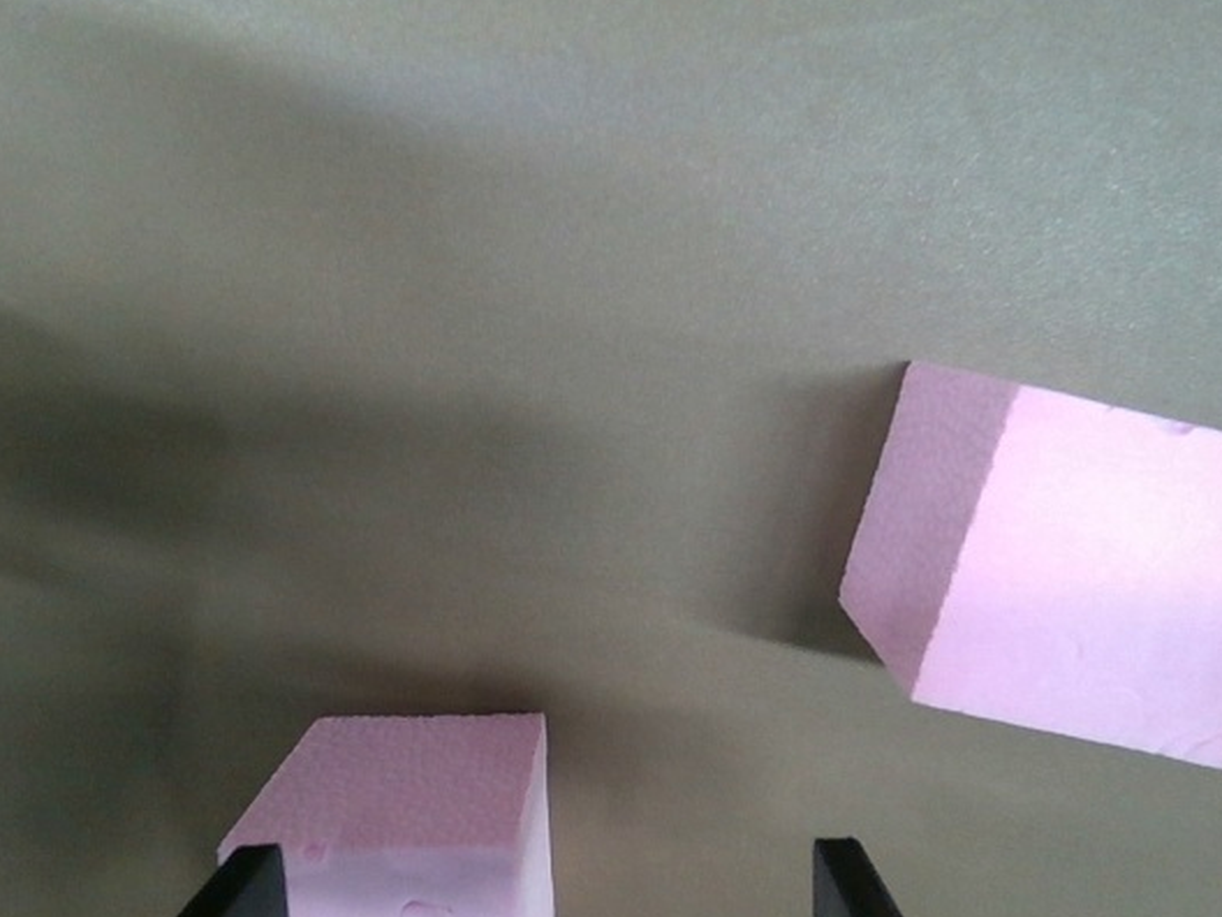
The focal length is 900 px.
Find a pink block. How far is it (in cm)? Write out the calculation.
Location: (1077, 568)
Edge pixels: (1049, 731), (1125, 411)
Span in the image = sqrt((1125 - 1049)^2 + (731 - 411)^2) = 329 px
Real span: about 5.7 cm
Depth = focal length * real span / span in the image = 900 * 5.7 / 329 = 15.6 cm
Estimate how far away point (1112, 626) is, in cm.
15.3
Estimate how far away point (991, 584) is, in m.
0.152
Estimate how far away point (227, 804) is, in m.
0.232
